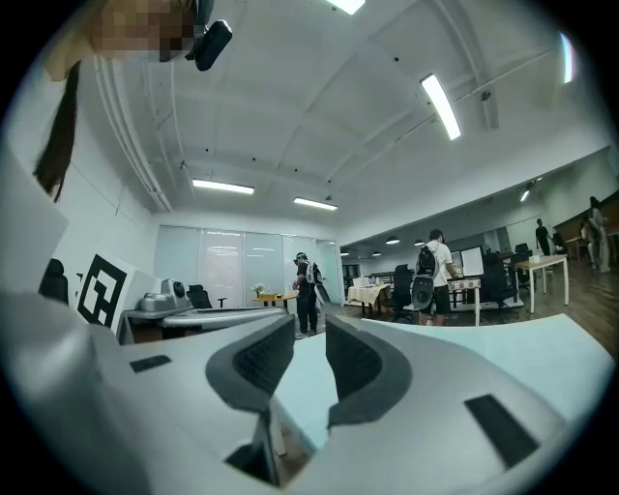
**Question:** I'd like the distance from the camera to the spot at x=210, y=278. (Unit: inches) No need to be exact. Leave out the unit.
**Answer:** 117

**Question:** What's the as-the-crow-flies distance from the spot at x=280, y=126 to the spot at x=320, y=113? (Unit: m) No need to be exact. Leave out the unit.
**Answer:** 0.76

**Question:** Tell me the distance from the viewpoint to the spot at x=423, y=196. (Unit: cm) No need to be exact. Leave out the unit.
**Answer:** 273

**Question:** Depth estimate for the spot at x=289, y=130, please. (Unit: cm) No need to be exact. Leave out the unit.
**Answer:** 231

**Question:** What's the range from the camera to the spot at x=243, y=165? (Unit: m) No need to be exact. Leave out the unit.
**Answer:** 2.86

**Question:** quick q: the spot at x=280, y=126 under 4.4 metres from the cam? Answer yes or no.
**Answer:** yes

